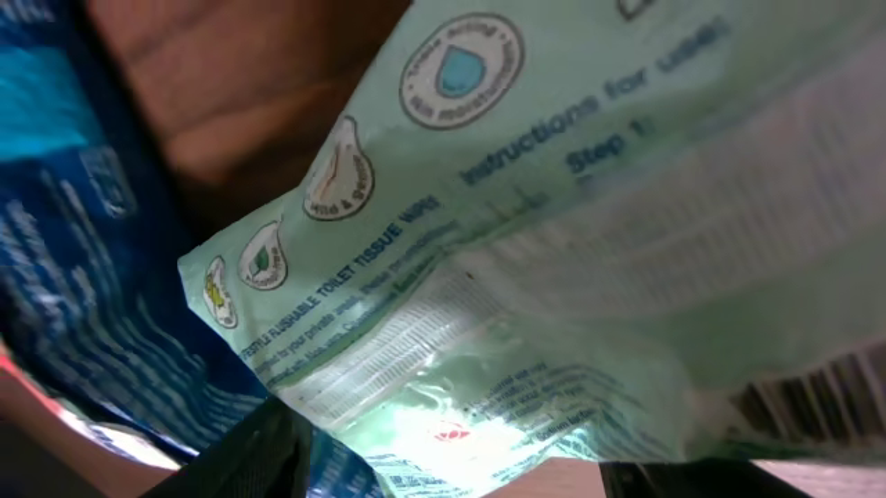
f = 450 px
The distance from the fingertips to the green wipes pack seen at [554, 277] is 4.9 cm.
